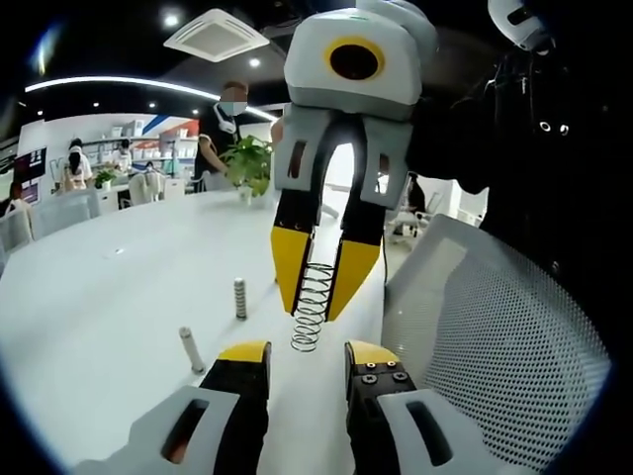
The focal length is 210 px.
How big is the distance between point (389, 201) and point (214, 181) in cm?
158.5

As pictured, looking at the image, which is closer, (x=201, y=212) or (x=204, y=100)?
(x=201, y=212)

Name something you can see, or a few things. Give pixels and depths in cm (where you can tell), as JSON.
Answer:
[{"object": "spring", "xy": [312, 313]}, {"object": "bare pin", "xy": [191, 348], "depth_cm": 14.5}]

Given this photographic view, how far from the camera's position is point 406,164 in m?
0.110

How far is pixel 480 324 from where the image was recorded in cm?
14.3

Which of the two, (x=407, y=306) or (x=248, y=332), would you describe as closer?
(x=248, y=332)

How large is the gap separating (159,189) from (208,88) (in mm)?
2680

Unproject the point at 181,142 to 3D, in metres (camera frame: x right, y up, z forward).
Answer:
(-2.731, 2.122, 3.289)

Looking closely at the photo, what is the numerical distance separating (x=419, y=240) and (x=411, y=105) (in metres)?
0.296

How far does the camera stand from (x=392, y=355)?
87 millimetres

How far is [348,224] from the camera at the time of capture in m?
0.108

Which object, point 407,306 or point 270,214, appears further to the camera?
point 270,214

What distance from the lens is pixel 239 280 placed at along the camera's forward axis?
0.233 m

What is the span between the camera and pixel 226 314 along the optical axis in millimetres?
254

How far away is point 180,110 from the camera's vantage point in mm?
3142

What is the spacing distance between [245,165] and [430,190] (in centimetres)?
379.5

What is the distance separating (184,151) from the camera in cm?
337.8

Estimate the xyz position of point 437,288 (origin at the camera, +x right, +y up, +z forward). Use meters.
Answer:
(0.169, -0.059, 0.247)
